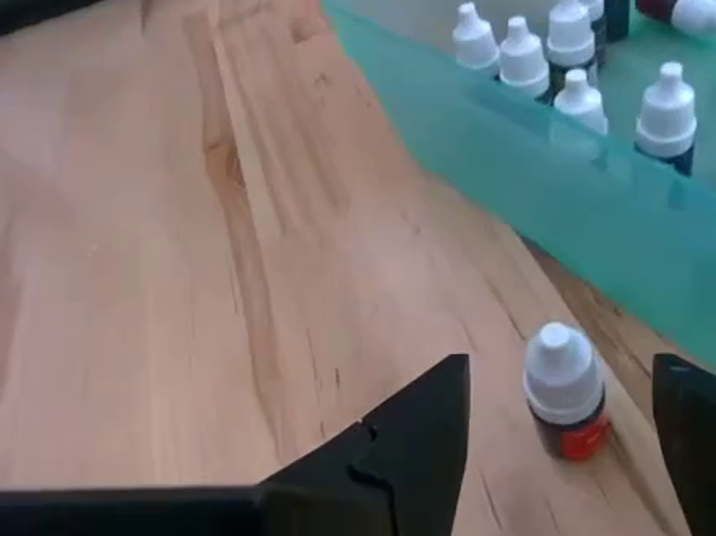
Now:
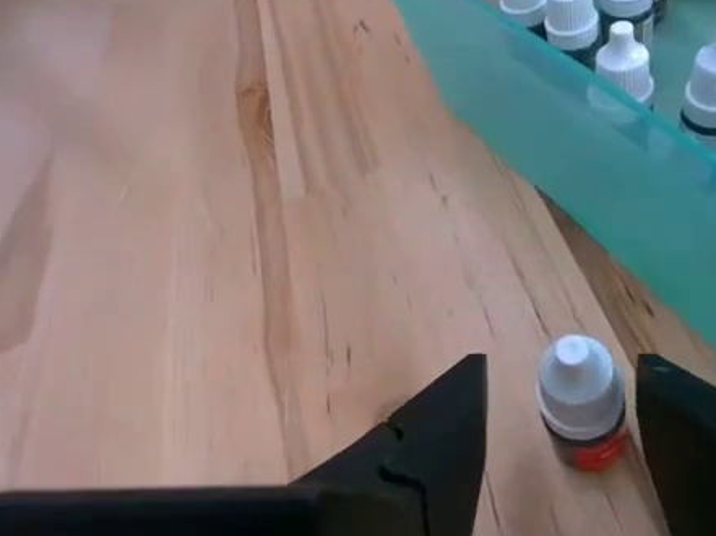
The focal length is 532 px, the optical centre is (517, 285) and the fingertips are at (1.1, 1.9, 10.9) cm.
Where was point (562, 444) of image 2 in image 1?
[549, 432]
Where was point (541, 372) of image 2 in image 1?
[526, 362]
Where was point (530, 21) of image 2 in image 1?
[486, 71]
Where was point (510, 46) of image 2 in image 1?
[471, 94]
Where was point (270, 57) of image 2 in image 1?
[235, 112]
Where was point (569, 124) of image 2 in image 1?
[533, 161]
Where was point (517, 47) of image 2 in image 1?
[478, 95]
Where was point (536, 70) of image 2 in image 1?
[499, 115]
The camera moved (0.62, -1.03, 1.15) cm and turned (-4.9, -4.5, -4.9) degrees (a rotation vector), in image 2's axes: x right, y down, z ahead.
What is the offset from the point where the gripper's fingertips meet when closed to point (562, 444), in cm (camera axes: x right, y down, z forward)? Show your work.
Match in image 1: (549, 432)
Lens distortion: small
Corrected for the turn = (549, 432) rotated by (4.9, 4.5, 4.9) degrees = (580, 389)
Disparity in y = 389 − 444 = -55 px
Pixels from centre = 389 − 285 = 104 px
Depth = (focal length × move down − pixels from centre × move ahead) / disparity = (532 × (-1.03) − 104 × 1.15) / (-55) = (-547.96 − 119.6) / (-55) = -667.56 / (-55) = 12.1 cm
Right of the camera = (x − centre x) × depth / focal length = (562 − 517) × 12.1 / 532 = 1.0 cm
Down from the camera = (y − centre y) × depth / focal length = (444 − 285) × 12.1 / 532 = 3.6 cm
From the fingertips = (right, down, depth) − fingertips = (1.0, 3.6, 12.1) − (1.1, 1.9, 10.9) = (-0.1, 1.7, 1.2) cm
Is that point where the fingertips would close? no
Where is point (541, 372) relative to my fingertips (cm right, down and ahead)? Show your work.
Match in image 1: (526, 362)
Lens distortion: small
Corrected for the turn = (526, 362) rotated by (4.9, 4.5, 4.9) degrees = (563, 319)
Disparity in y = 319 − 372 = -53 px
Pixels from centre = 319 − 285 = 34 px
Depth = (focal length × move down − pixels from centre × move ahead) / disparity = (532 × (-1.03) − 34 × 1.15) / (-53) = (-547.96 − 39.1) / (-53) = -587.06 / (-53) = 11.1 cm
Right of the camera = (x − centre x) × depth / focal length = (541 − 517) × 11.1 / 532 = 0.5 cm
Down from the camera = (y − centre y) × depth / focal length = (372 − 285) × 11.1 / 532 = 1.8 cm
From the fingertips = (right, down, depth) − fingertips = (0.5, 1.8, 11.1) − (1.1, 1.9, 10.9) = (-0.6, -0.1, 0.2) cm
Is that point where the fingertips would close? yes
